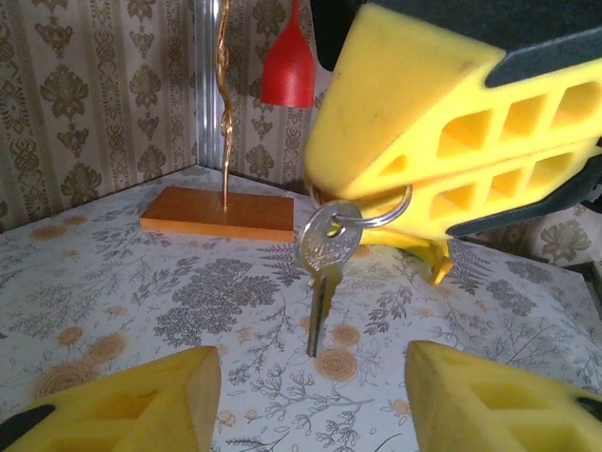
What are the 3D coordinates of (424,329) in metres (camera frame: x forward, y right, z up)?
(0.390, 0.131, -0.110)

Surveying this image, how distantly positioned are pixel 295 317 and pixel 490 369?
0.323 meters

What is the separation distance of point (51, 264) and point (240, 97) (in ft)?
1.541

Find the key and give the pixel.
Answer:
(324, 283)

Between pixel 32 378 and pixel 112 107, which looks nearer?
pixel 32 378

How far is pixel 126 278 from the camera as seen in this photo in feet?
1.363

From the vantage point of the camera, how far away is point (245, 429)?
0.890 ft

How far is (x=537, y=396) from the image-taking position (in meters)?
0.064

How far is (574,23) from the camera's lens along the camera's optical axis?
60 mm

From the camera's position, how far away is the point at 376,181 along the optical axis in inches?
2.91

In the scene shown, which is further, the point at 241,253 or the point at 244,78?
the point at 244,78

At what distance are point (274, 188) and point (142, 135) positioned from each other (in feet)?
0.825

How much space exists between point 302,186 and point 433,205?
0.674m

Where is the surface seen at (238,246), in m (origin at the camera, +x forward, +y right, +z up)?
(0.503, -0.085, -0.028)

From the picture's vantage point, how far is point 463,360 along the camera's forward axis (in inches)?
3.09

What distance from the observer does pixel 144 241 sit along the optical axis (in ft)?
1.608

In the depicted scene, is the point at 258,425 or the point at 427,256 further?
the point at 427,256

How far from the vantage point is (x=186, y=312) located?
37.6 cm
